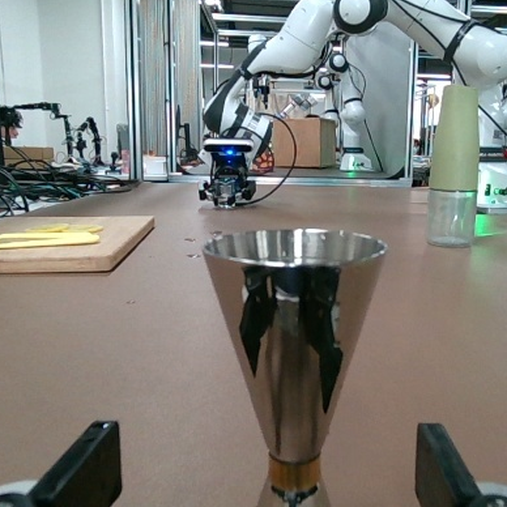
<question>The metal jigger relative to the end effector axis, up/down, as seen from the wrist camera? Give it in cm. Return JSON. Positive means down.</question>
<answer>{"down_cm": -6}</answer>
